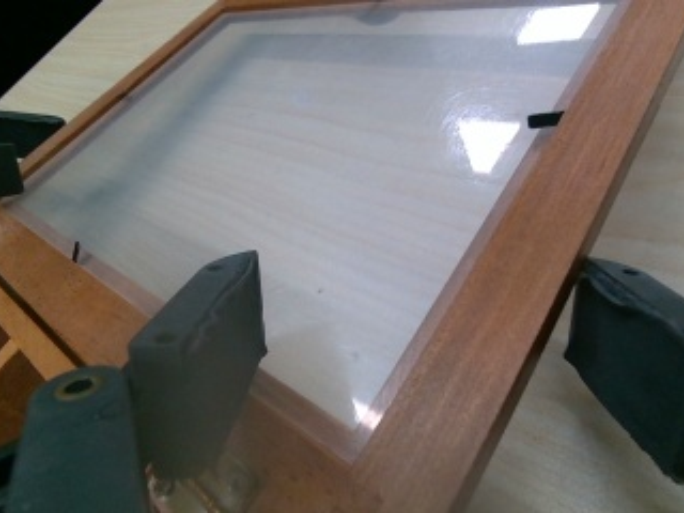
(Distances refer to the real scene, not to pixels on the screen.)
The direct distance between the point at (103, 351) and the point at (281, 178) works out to 4.8 inches.
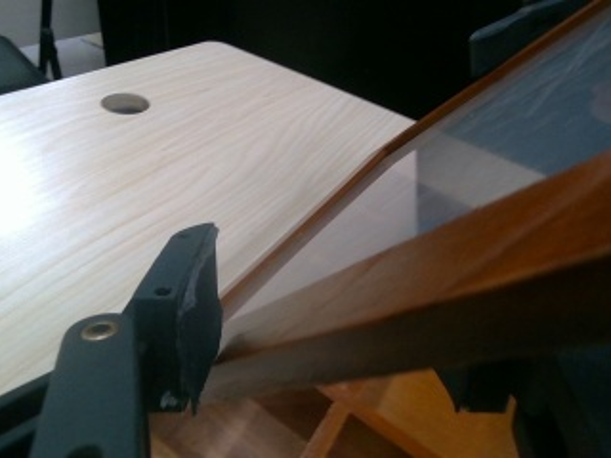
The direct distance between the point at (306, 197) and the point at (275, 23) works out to 36.6 inches.
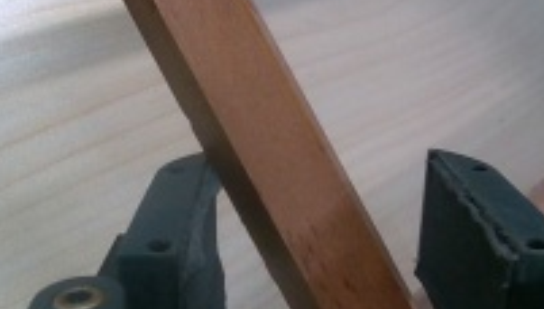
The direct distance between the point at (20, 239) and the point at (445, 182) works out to 4.3 inches.
